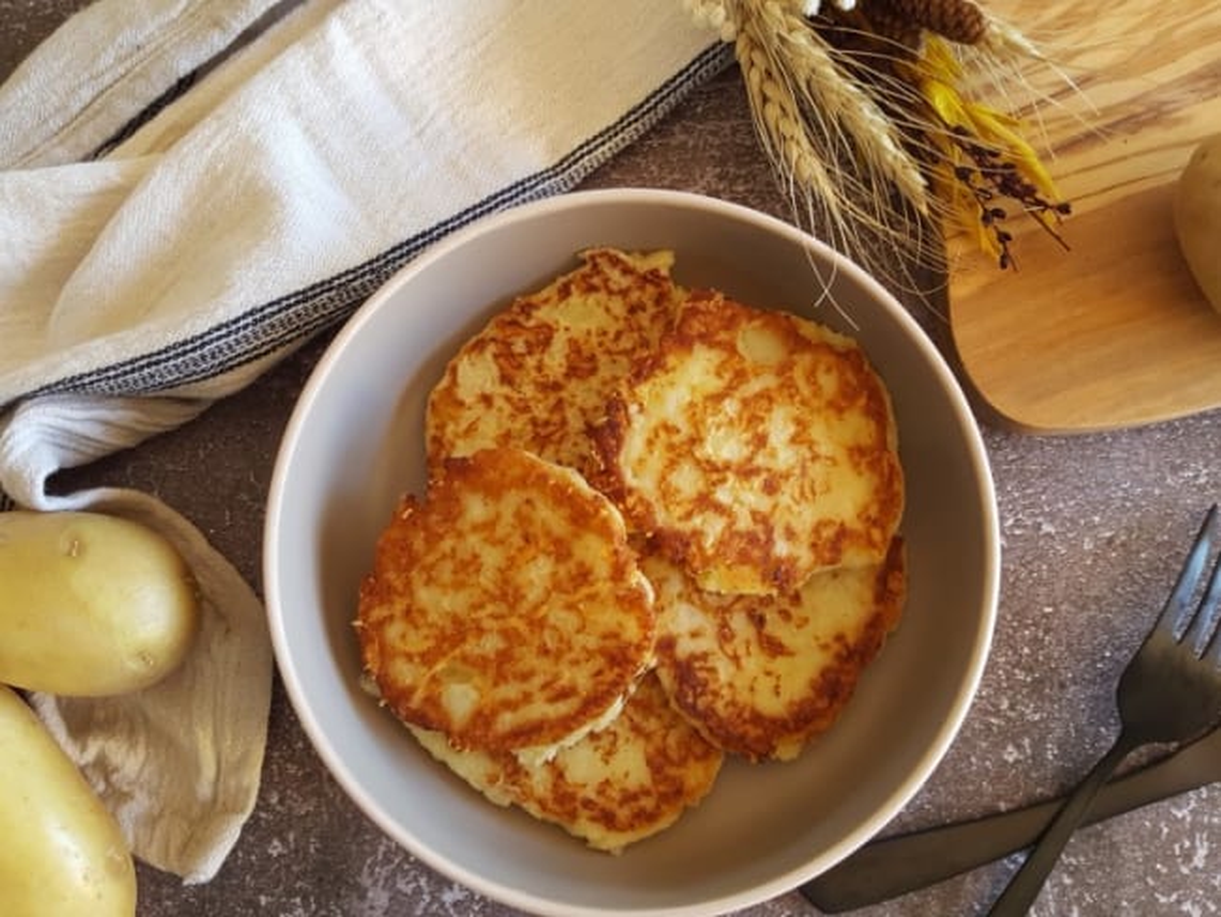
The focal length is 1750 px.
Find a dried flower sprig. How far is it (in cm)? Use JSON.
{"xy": [983, 158], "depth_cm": 48.7}
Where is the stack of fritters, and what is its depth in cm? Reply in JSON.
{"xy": [639, 547], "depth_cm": 48.9}
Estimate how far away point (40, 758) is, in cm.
47.6
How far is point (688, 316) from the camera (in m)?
0.492
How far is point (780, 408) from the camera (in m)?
0.493
